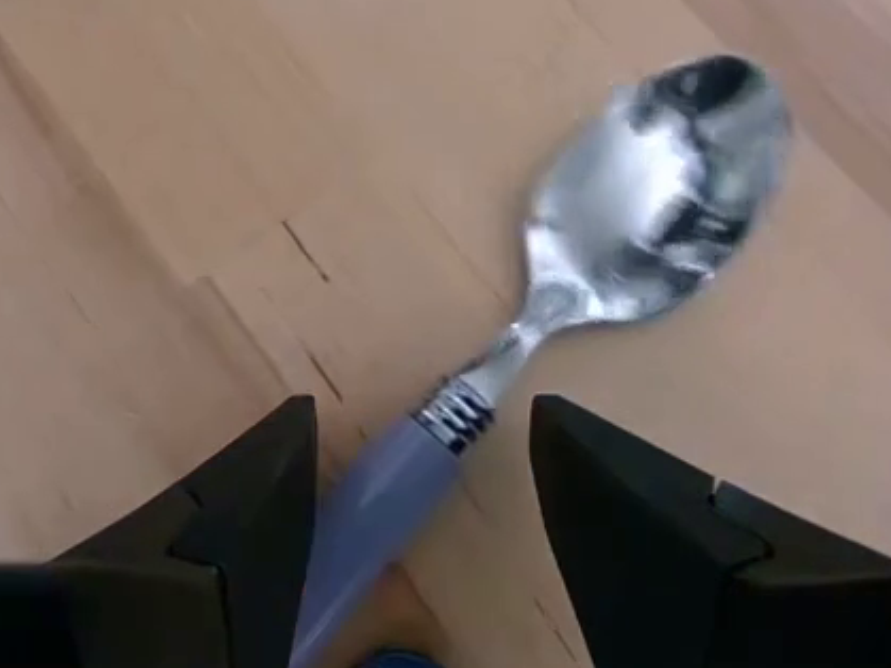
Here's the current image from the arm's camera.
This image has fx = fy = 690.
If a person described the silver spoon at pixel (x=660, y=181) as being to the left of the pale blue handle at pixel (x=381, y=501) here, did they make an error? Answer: yes
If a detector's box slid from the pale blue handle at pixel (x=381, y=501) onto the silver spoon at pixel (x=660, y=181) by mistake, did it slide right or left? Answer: right
